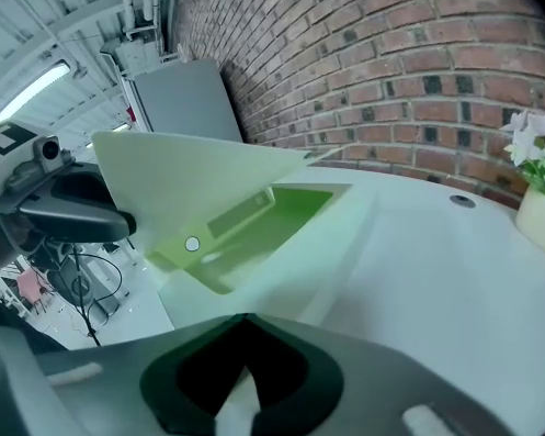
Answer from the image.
* **the point at [396, 205] distance from viewpoint:** 29 cm
* **camera-nearest of the point at [341, 92] and the point at [351, 321]:** the point at [351, 321]
* **the point at [215, 339] camera range:** 7 cm
* **the point at [215, 90] vs the point at [116, 224] depth delta:** 74 cm
* **distance camera to the point at [104, 215]:** 8 cm
